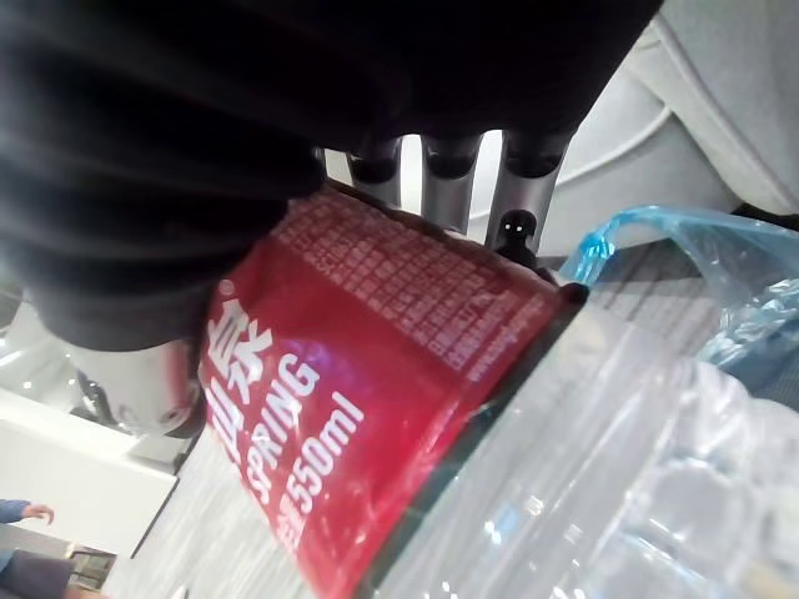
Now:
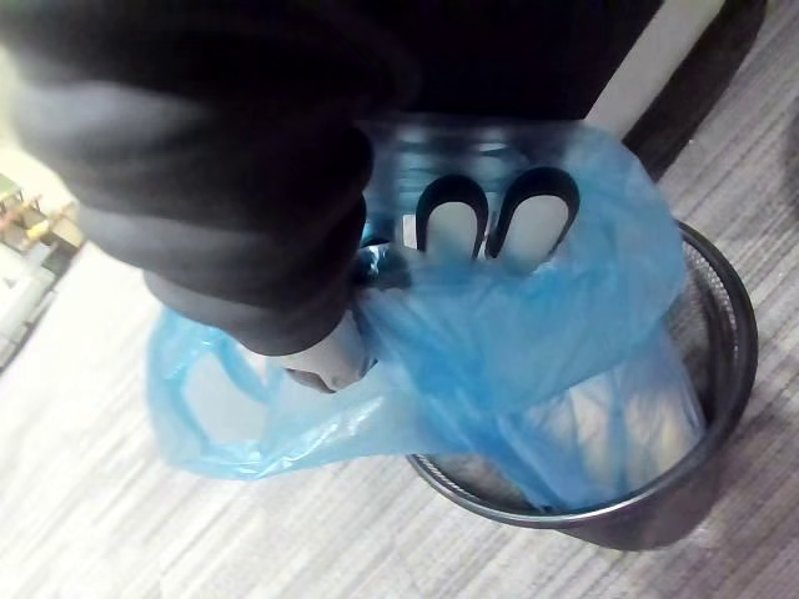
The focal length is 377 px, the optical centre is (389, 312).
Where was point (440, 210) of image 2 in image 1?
moved
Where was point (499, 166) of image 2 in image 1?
moved
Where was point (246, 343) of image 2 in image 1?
moved
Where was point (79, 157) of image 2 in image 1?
moved
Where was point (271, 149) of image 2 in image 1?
on the gripper
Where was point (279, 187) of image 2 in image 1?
on the gripper
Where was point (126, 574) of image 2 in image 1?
out of view
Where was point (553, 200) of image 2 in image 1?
moved
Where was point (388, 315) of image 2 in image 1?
moved
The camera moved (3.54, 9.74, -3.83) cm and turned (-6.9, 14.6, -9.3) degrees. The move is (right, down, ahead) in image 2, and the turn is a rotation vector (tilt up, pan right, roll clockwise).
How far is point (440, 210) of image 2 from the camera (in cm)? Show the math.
Same point in image 1: it moved, so can't triangulate
Depth by eye: about 9.2 cm
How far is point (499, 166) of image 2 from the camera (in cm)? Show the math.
Same point in image 1: it moved, so can't triangulate
Depth by eye: about 8.4 cm
